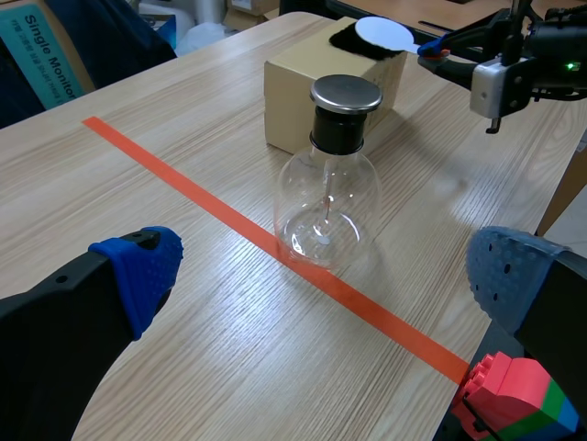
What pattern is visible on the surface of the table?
The table surface displays a light wood-grain pattern.
More than 26 centimetres between the camera and the spot at column 76, row 79? Answer yes or no.
Yes.
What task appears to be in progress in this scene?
A robotic arm appears to be handling a white disc near a glass flask with a metal top, possibly for a static electricity demonstration.
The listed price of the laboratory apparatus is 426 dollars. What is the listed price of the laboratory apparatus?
The listed price of the laboratory apparatus is 426 dollars.
The black furry cloth at column 353, row 39 — depth?
About 41.0 centimetres.
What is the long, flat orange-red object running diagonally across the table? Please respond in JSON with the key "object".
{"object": "strip of tape"}
How far off is the spot at column 399, row 417 from whoever took this picture?
About 24.9 centimetres.
